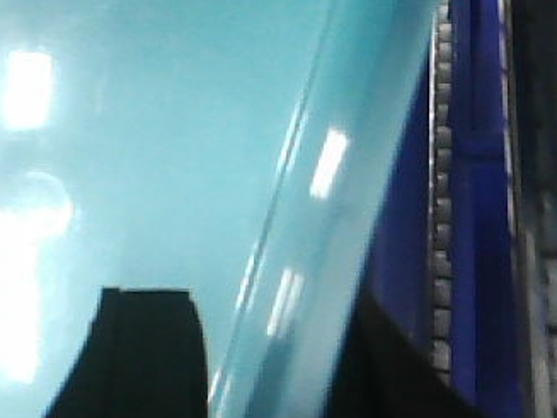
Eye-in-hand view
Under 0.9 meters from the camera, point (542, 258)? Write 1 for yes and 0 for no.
1

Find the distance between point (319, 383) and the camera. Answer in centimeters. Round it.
Looks like 9 centimeters.

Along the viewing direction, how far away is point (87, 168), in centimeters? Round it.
Estimated at 19 centimeters.

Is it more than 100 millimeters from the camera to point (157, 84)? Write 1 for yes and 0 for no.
1

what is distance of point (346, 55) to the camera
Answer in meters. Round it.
Somewhere near 0.19 meters.

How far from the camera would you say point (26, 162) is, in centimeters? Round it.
It's roughly 19 centimeters from the lens.

